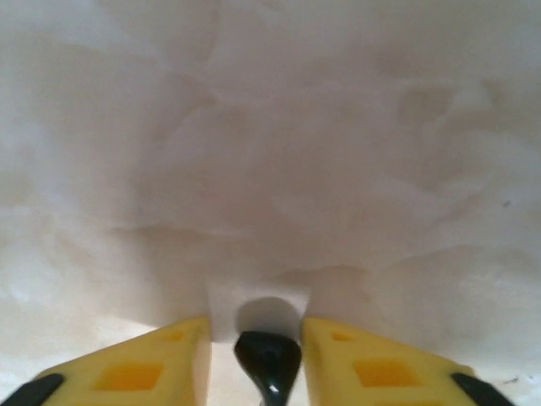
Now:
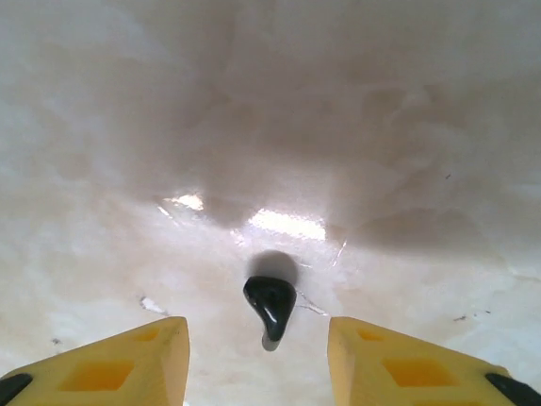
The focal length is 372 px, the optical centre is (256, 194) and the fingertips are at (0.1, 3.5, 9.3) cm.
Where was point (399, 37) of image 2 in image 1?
[450, 13]
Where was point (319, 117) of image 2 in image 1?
[336, 124]
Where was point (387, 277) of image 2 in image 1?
[420, 331]
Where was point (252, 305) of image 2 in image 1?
[244, 369]
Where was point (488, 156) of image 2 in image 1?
out of view
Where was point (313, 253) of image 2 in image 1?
[324, 302]
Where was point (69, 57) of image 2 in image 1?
out of view
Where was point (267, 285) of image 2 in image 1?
[264, 343]
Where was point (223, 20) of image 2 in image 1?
out of view
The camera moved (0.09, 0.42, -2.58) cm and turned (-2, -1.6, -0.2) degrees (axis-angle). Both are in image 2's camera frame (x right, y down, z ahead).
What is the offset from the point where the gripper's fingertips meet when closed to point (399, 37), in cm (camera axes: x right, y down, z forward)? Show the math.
Same point in image 1: (450, 13)
Lens distortion: small
Without the rotation = (450, 13) rotated by (2, 1.6, 0.2) degrees = (468, -6)
Parallax in x = 468 - 399 = 69 px
Pixels from centre = 468 - 256 = 212 px
Depth = (focal length * move right - pixels from centre * move ahead) / parallax = (372 * 0.09 - 212 * (-2.58)) / 69 = (33.48 - (-546.96)) / 69 = 580.44 / 69 = 8.4 cm
Right of the camera = (x - centre x) * depth / focal length = (399 - 256) * 8.4 / 372 = 3.2 cm
Down from the camera = (y - centre y) * depth / focal length = (37 - 194) * 8.4 / 372 = -3.5 cm
From the fingertips = (right, down, depth) - fingertips = (3.2, -3.5, 8.4) - (0.1, 3.5, 9.3) = (3.1, -7.0, -0.9) cm
Between the fingers? no
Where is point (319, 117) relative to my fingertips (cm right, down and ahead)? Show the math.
Same point in image 1: (336, 124)
Lens distortion: small
Without the rotation = (336, 124) rotated by (2, 1.6, 0.2) degrees = (348, 110)
Parallax in x = 348 - 319 = 29 px
Pixels from centre = 348 - 256 = 92 px
Depth = (focal length * move right - pixels from centre * move ahead) / parallax = (372 * 0.09 - 92 * (-2.58)) / 29 = (33.48 - (-237.36)) / 29 = 270.84 / 29 = 9.3 cm
Right of the camera = (x - centre x) * depth / focal length = (319 - 256) * 9.3 / 372 = 1.6 cm
Down from the camera = (y - centre y) * depth / focal length = (117 - 194) * 9.3 / 372 = -1.9 cm
From the fingertips = (right, down, depth) - fingertips = (1.6, -1.9, 9.3) - (0.1, 3.5, 9.3) = (1.5, -5.4, 0.0) cm
Between the fingers? no
